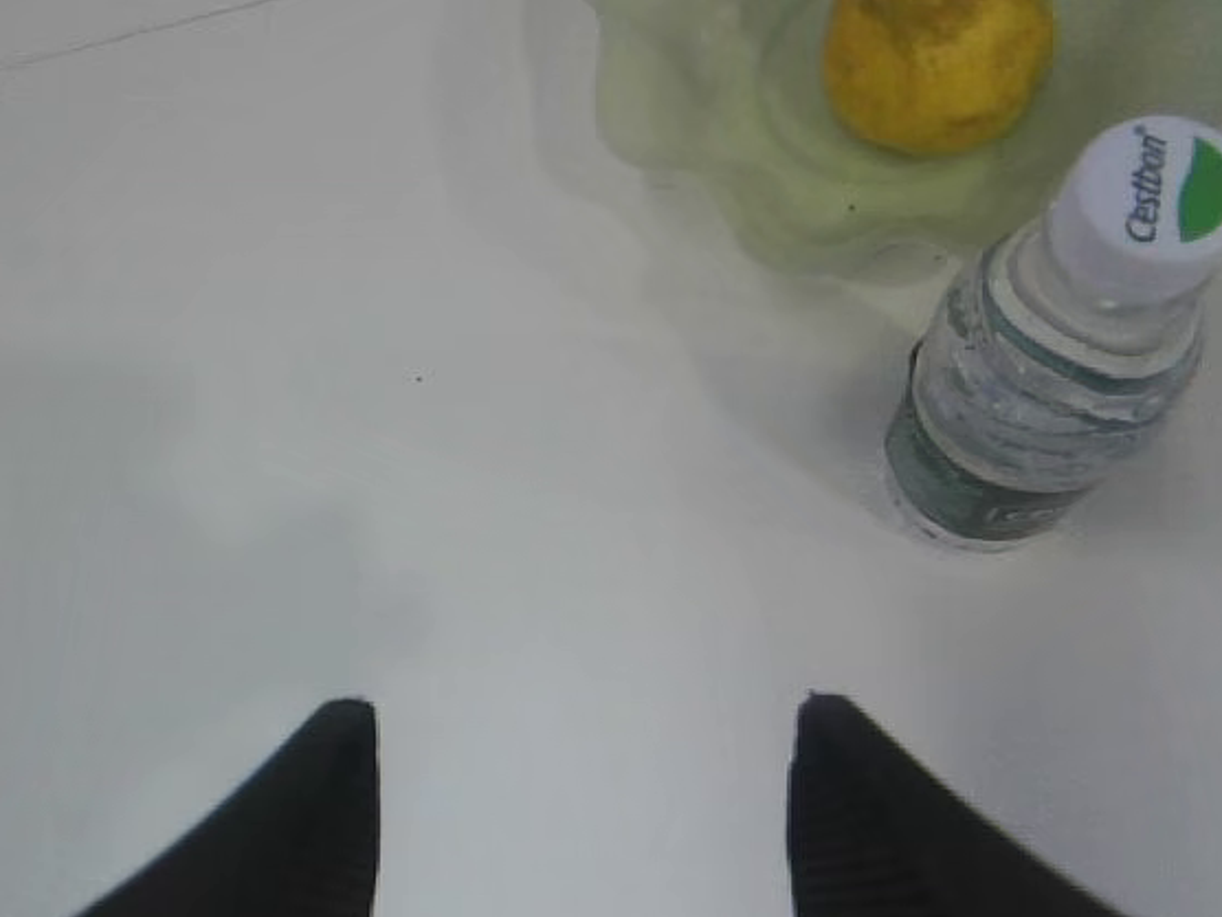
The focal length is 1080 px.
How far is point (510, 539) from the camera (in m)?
0.386
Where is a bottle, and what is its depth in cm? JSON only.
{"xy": [1056, 359], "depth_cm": 23.7}
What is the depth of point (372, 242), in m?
0.432
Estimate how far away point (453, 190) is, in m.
0.432
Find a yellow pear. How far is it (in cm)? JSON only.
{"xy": [928, 75], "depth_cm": 35.0}
